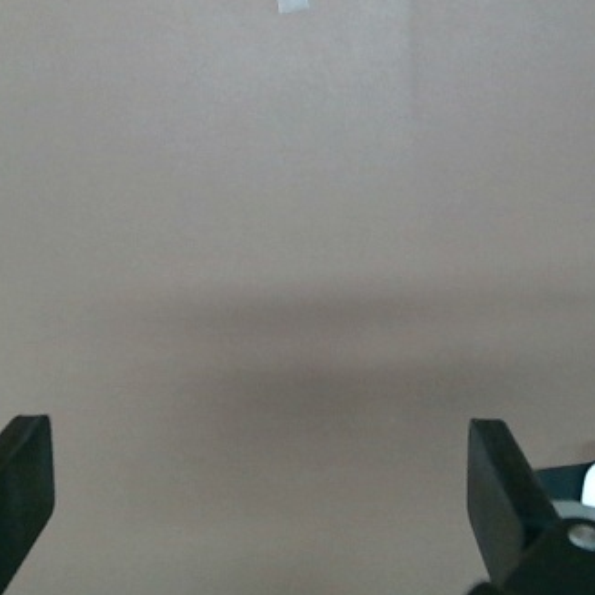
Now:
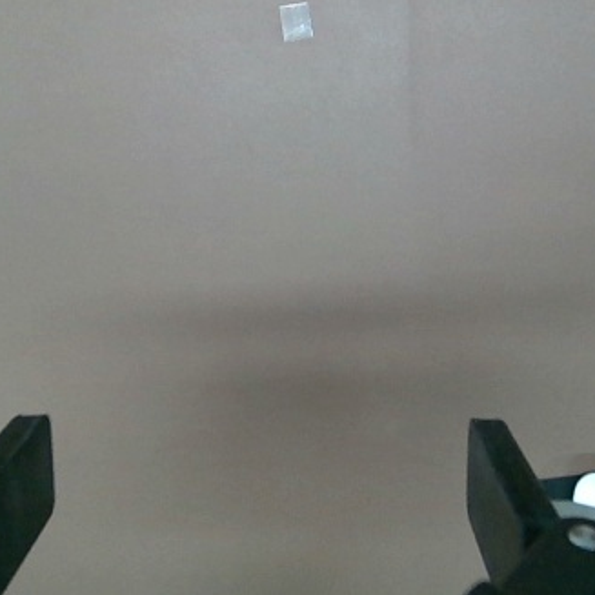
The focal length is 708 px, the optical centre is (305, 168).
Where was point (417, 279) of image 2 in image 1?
[420, 260]
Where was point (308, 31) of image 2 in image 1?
[304, 2]
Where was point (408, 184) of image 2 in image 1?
[410, 161]
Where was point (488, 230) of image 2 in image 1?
[493, 208]
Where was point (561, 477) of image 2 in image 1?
[571, 466]
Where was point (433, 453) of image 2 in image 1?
[438, 442]
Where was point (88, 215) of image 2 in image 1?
[76, 197]
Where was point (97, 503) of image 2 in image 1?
[89, 495]
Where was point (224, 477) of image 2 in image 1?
[220, 468]
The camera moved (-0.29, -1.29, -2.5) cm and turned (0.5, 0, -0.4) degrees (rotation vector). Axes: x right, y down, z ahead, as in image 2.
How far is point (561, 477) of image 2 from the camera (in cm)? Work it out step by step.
In image 1: (571, 466)
Lens distortion: small
Corrected for the turn = (571, 466) rotated by (-0.5, 0, 0.4) degrees = (570, 475)
Disparity in x = 570 − 561 = 9 px, too small to triangulate
Depth ≈ 58.4 cm
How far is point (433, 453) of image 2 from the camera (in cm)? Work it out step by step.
In image 1: (438, 442)
Lens distortion: small
Corrected for the turn = (438, 442) rotated by (-0.5, 0, 0.4) degrees = (437, 450)
Disparity in x = 437 − 433 = 4 px, too small to triangulate
Depth ≈ 59.0 cm
